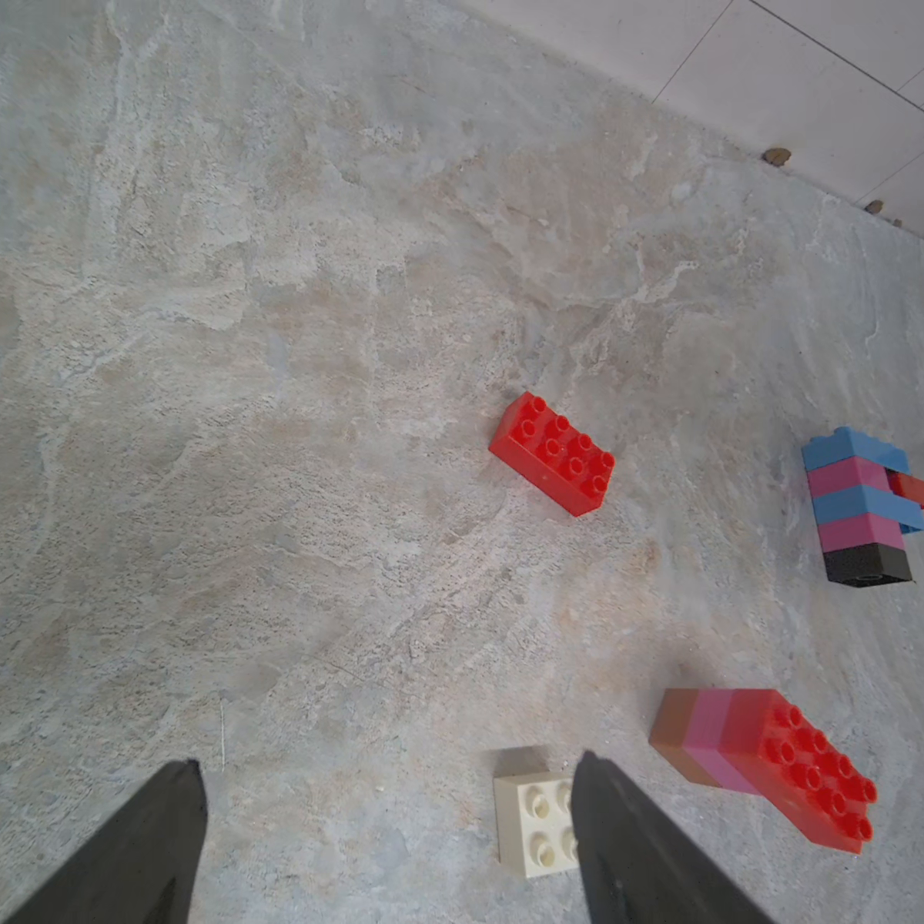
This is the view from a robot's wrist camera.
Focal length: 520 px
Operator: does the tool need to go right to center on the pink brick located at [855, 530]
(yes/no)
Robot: Yes.
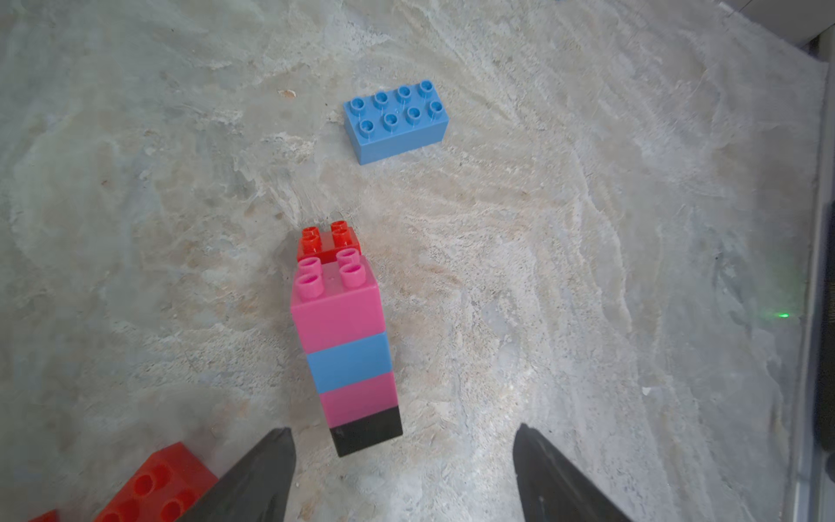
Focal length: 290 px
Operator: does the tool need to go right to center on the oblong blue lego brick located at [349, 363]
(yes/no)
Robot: No.
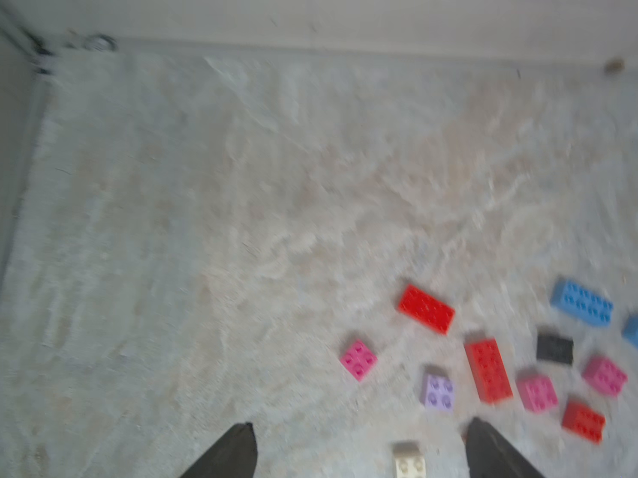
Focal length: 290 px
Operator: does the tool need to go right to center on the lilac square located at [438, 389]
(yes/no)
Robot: Yes.
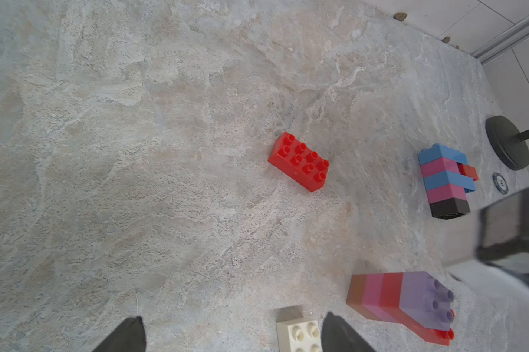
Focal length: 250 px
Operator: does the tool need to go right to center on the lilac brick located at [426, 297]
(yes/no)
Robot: Yes.
